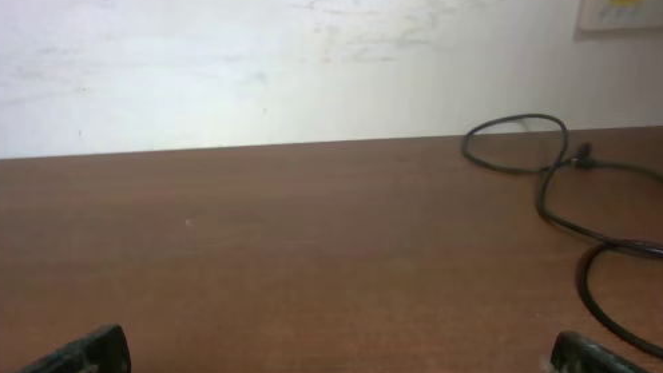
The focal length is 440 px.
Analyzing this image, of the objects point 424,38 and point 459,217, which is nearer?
point 459,217

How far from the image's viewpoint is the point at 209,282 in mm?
374

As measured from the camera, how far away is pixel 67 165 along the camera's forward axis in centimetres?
60.9

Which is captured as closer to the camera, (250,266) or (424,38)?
(250,266)

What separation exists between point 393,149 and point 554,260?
0.273m

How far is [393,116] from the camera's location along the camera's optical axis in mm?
612

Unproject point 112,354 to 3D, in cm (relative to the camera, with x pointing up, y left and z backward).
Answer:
(-3.4, 4.4, -8.8)

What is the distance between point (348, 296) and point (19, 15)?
0.539m

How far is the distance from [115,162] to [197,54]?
19.0cm

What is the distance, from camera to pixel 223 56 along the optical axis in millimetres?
573

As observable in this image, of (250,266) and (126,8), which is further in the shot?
(126,8)

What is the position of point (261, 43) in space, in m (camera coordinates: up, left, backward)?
(0.184, 0.090, -0.564)

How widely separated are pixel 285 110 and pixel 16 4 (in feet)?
1.145

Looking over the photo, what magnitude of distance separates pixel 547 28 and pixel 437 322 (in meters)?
0.434

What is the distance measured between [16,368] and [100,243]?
0.148 meters

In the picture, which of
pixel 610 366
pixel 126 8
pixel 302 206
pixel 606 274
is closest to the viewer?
pixel 610 366

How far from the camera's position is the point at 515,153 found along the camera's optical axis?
56.4 centimetres

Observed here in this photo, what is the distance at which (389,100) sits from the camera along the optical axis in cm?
60.2

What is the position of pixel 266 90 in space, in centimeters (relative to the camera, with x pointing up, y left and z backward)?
(13.0, 8.7, -59.4)

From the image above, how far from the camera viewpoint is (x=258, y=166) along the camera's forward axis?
1.873ft

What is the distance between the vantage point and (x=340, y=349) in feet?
0.993

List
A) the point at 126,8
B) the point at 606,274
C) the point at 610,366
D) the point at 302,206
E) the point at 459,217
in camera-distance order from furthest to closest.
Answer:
1. the point at 126,8
2. the point at 302,206
3. the point at 459,217
4. the point at 606,274
5. the point at 610,366

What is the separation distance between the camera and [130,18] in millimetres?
550
